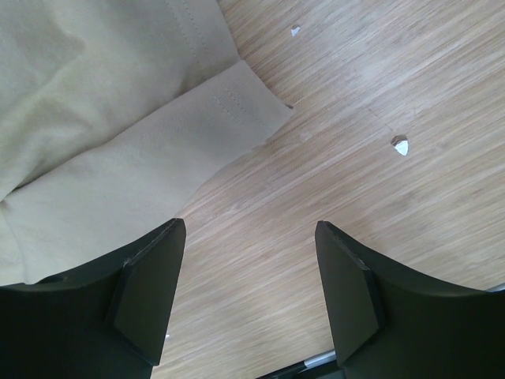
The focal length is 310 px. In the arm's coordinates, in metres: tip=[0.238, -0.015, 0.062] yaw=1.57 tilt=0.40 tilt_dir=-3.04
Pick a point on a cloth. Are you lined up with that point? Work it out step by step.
Cloth: at (97, 173)
Where the gripper would land: (253, 179)
Gap right in the picture: about -0.099 m
Gap up in the picture: about 0.003 m
Picture right, in the arm's axes = (cos(yaw), sin(yaw)) = (cos(1.57), sin(1.57)) = (0.001, 1.000)
Picture up, in the arm's axes = (-sin(yaw), cos(yaw)) = (-1.000, 0.001)
Move = gap right * picture right + gap up * picture up = -0.099 * (0.001, 1.000) + 0.003 * (-1.000, 0.001) = (-0.003, -0.099) m
New position = tip + move = (0.238, -0.015) + (-0.003, -0.099) = (0.235, -0.114) m
Length of the move = sqrt((-0.003)^2 + (-0.099)^2) = 0.099 m
Lined up (within 0.02 m)? 0.099 >= 0.02, so no
